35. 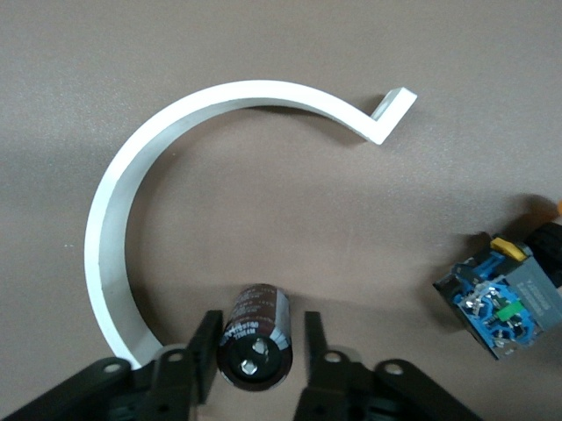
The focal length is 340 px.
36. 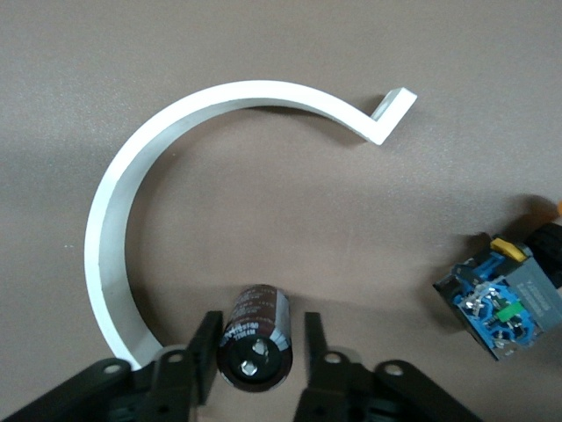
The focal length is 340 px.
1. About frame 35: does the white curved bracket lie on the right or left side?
left
